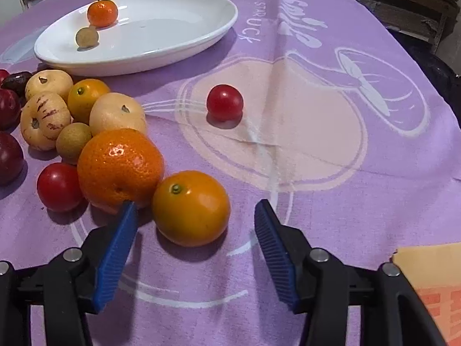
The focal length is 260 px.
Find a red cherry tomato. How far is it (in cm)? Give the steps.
Pixel: (225, 101)
Edge pixels: (206, 102), (243, 102)
Size in the image = 243 − 206 = 37 px
True size ≈ 2.7 cm
Depth = focal length × true size ÷ size in the image = 260 × 2.7 ÷ 37 = 19.0 cm
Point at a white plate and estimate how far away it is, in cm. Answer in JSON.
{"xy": [162, 27], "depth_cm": 31.3}
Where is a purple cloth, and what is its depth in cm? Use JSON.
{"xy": [357, 154], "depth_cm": 16.4}
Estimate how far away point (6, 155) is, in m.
0.143
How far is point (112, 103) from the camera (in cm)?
16.3
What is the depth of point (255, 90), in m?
0.219
